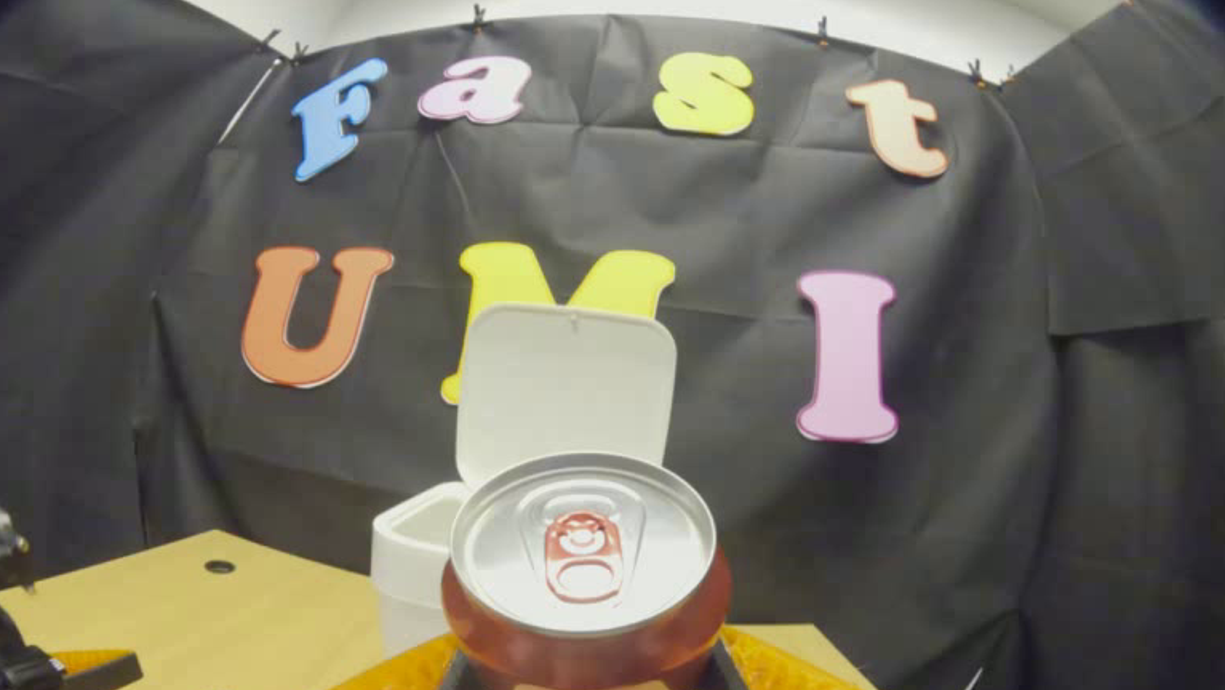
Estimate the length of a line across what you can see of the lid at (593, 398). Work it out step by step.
Actual size ≈ 19.0 cm
Edges: (461, 392), (670, 402)
Size in the image = sqrt((670 - 461)^2 + (402 - 392)^2) = 209 px
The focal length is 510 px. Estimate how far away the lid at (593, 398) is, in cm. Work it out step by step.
Distance = focal length * actual size / size in the image = 510 * 19.0 / 209 = 46.4 cm
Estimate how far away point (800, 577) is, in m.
0.739
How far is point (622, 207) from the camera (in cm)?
79.6
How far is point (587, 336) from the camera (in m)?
0.446
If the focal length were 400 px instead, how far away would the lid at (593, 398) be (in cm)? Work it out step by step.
Distance = focal length * actual size / size in the image = 400 * 19.0 / 209 = 36.4 cm
